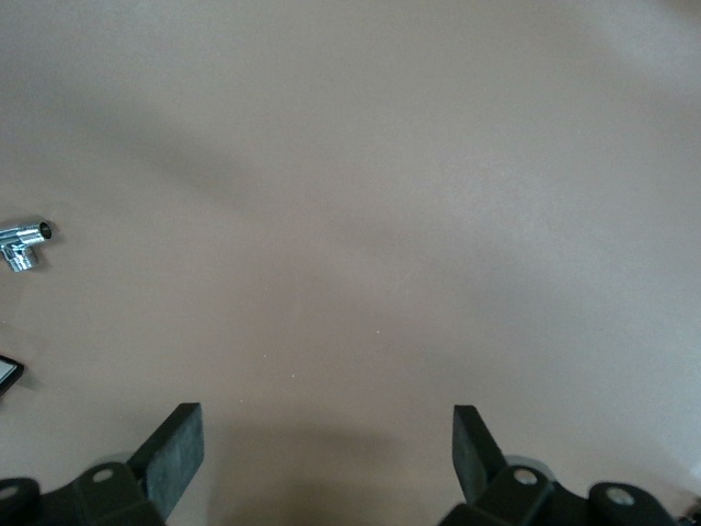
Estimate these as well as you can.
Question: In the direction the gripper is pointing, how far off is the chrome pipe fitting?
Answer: 180 mm

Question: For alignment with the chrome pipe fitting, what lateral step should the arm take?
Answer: 260 mm left

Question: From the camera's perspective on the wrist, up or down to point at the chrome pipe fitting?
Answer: up

